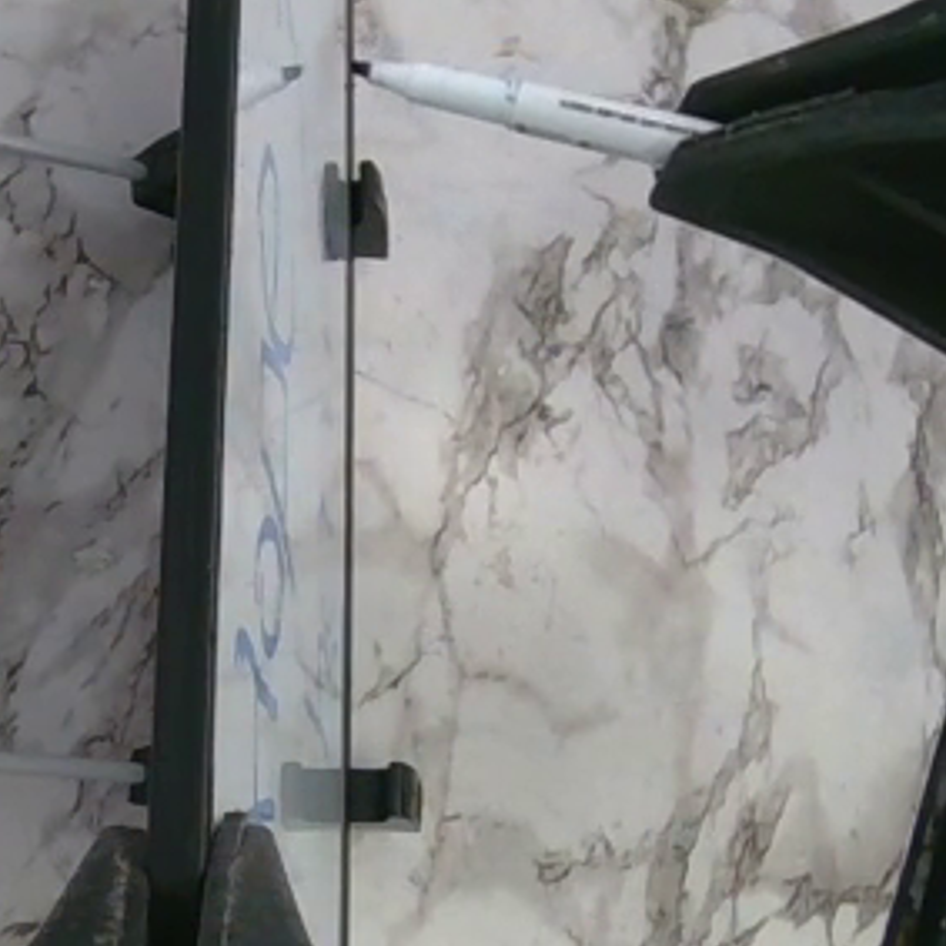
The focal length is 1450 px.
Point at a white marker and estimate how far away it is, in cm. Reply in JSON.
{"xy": [583, 122], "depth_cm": 28.2}
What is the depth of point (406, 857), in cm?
37.2
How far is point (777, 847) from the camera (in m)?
0.442
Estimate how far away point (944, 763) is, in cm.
49.2
